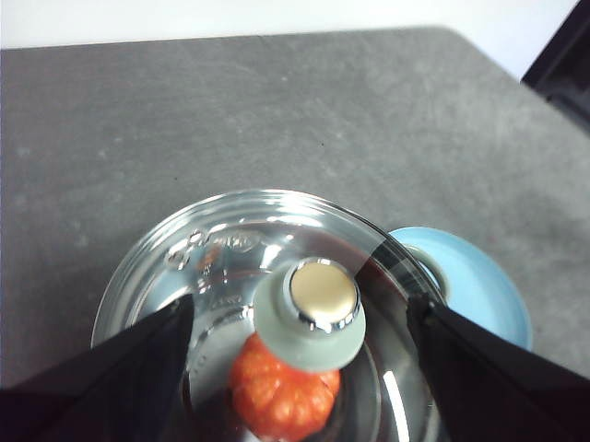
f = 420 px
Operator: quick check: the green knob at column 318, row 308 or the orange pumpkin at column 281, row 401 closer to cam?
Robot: It looks like the green knob is nearer.
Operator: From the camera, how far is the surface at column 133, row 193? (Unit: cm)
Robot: That's 47.6 cm.
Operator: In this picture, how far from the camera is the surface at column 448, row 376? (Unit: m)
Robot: Somewhere near 0.106 m.
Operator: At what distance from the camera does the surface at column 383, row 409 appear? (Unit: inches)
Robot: It's 13.1 in away.
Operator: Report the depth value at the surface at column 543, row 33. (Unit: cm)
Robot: 126.0 cm, roughly.
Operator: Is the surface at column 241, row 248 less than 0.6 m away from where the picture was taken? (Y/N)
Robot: Y
